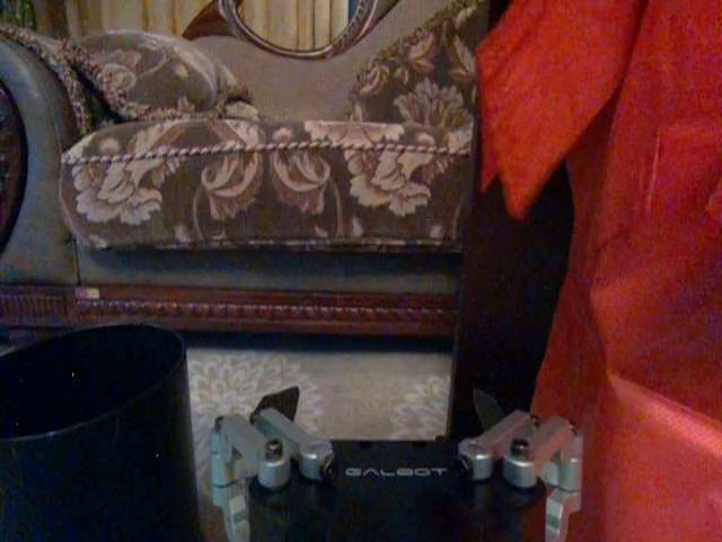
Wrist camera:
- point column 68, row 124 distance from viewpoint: 866 mm
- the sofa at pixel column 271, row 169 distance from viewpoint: 813 mm
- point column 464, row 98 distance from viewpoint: 1400 mm
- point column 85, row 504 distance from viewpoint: 366 mm
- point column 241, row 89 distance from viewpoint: 1533 mm
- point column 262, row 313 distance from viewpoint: 952 mm
